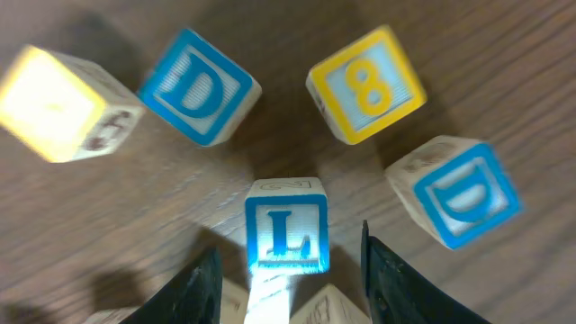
Prompt: What is the fingertip distance to the yellow-topped cube at pixel (363, 84)? Give it in cm.
Response: About 6.6 centimetres.

